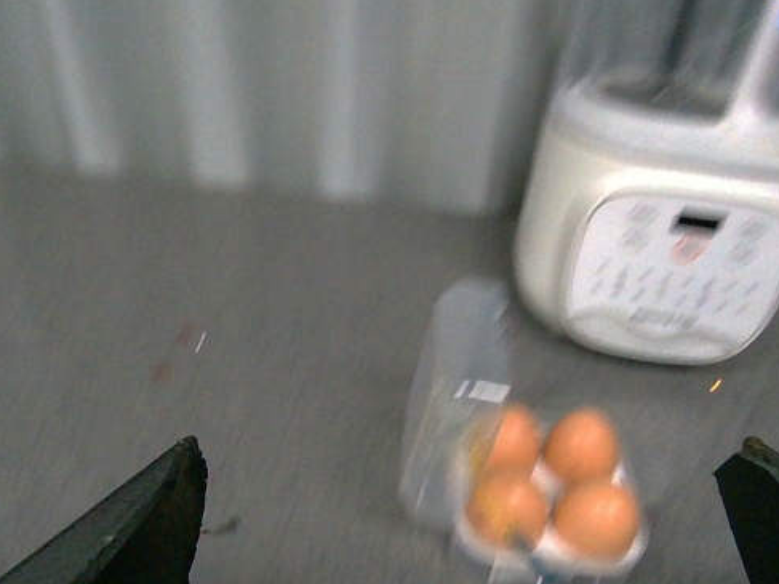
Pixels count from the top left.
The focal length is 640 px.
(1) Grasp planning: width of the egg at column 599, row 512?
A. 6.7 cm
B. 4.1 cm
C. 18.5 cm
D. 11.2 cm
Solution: B
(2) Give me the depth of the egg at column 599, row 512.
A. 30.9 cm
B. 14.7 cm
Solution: A
